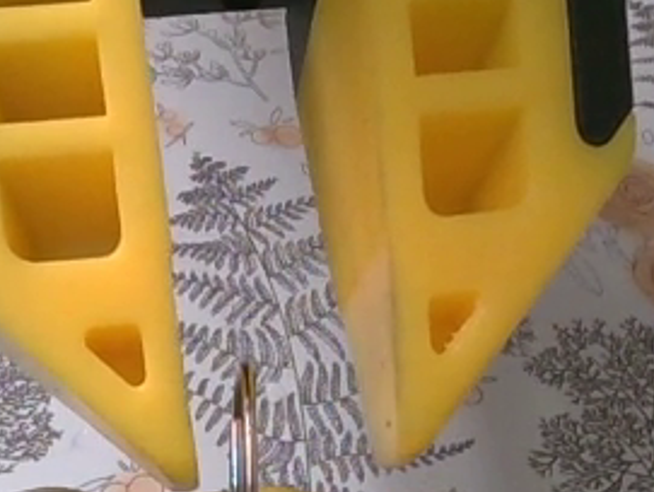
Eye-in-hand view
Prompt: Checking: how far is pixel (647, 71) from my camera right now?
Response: 41.3 cm.

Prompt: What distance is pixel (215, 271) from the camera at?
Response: 31.1 cm.

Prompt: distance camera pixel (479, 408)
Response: 28.7 cm.

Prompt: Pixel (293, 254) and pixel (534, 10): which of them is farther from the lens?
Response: Pixel (293, 254).

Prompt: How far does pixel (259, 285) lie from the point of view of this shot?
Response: 30.9 cm.

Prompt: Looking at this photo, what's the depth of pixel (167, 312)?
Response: 8.6 cm.

